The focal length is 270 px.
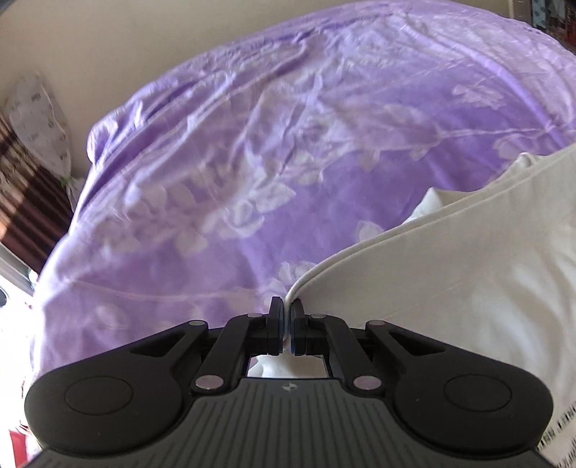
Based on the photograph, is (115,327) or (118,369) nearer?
(118,369)

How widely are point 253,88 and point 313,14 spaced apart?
25.57 inches

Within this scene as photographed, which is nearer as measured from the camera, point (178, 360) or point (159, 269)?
point (178, 360)

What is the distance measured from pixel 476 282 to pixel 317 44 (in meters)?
0.64

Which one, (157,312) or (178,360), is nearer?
(178,360)

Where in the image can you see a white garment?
(450, 259)

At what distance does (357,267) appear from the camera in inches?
5.95

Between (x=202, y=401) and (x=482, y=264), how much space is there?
0.606 ft

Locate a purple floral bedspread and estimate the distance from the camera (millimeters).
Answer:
(252, 162), 287 millimeters

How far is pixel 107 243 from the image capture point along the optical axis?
0.812ft

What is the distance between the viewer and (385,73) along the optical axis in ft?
1.14

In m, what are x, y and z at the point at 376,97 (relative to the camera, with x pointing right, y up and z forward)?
(0.117, 0.193, 0.312)

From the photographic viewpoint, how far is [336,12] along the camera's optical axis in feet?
2.18

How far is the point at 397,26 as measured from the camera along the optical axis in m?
0.50

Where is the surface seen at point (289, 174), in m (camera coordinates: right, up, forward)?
(0.001, 0.066, 0.261)

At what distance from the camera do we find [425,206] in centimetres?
19.7

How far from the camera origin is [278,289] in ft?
0.65

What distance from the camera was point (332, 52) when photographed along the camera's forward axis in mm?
465

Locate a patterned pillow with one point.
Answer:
[40,122]

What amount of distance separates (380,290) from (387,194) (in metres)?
0.10
